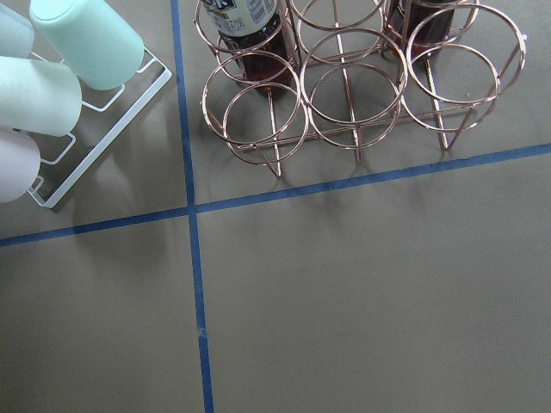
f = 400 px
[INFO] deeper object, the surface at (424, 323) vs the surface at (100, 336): The surface at (100, 336)
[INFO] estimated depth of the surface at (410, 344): 15.2 in
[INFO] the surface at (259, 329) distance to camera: 16.4 in
